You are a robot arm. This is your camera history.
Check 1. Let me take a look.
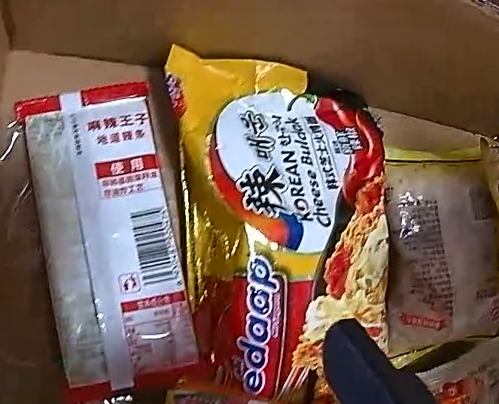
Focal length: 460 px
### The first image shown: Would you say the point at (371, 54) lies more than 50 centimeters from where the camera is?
No

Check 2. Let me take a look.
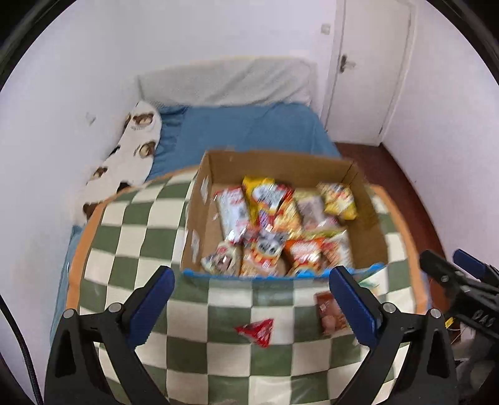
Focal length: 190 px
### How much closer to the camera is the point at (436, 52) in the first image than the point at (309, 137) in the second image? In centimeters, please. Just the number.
97.8

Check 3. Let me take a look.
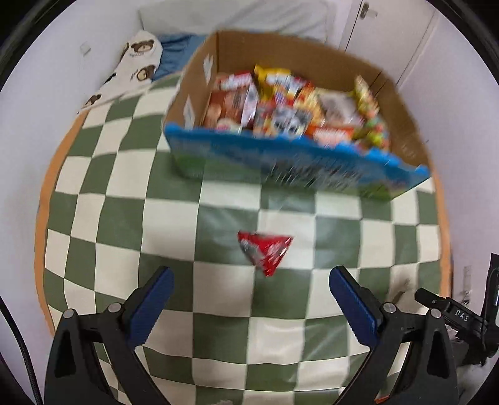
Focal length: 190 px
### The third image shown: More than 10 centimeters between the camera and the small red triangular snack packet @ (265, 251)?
Yes

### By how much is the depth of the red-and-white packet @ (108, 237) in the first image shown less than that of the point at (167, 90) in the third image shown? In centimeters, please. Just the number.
9.9

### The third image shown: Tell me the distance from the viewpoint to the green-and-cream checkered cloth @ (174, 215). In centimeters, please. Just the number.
23.5

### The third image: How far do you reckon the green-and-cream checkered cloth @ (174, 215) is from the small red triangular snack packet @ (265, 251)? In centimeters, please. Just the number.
12.4

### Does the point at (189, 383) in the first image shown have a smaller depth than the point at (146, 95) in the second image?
Yes

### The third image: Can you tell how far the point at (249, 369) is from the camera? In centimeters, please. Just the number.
20.6

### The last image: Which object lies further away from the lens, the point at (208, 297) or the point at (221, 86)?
point at (221, 86)

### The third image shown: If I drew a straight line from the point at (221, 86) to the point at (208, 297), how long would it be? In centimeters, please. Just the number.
34.4

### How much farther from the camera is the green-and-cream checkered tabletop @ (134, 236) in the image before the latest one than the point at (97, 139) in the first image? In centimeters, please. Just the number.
18.2

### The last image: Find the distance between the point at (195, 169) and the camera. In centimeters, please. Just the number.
21.1

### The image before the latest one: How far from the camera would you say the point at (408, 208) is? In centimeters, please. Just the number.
145.2

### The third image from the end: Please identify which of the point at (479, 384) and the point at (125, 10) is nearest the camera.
point at (125, 10)

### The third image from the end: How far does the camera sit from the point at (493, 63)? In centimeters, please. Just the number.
20.8

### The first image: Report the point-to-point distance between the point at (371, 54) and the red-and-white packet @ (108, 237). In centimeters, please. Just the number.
14.7

